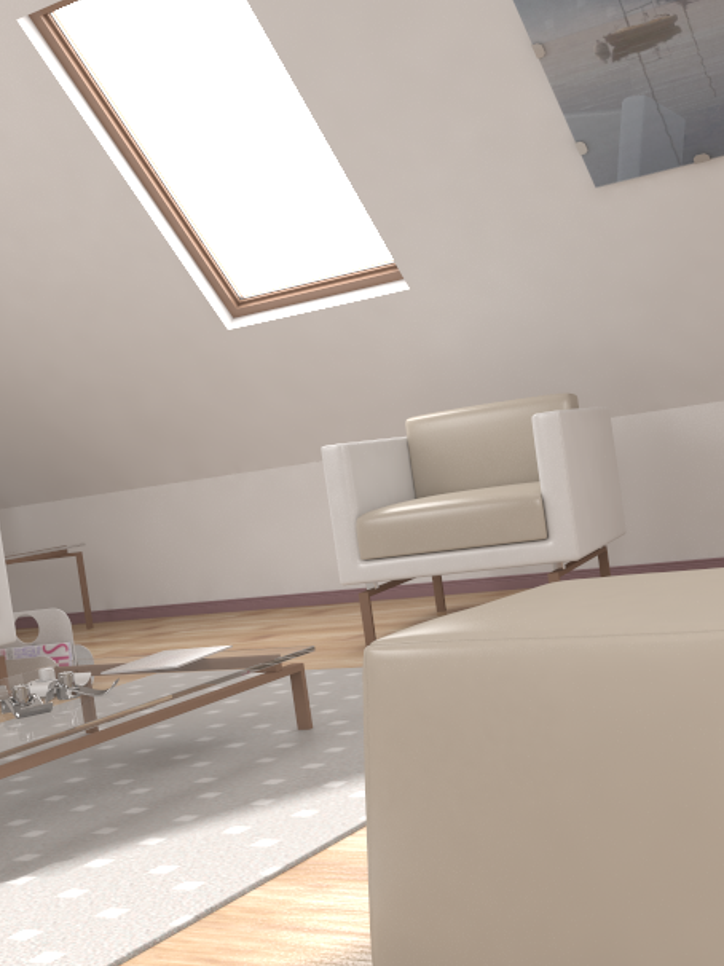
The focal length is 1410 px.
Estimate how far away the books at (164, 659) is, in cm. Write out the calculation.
Opposite edges: (99, 674), (229, 646)
Physical size ≈ 30.2 cm
Size in the image = √((229 − 99)² + (674 − 646)²) = 133 px
Distance from the camera = focal length × physical size ÷ size in the image = 1410 × 30.2 ÷ 133 = 320.2 cm
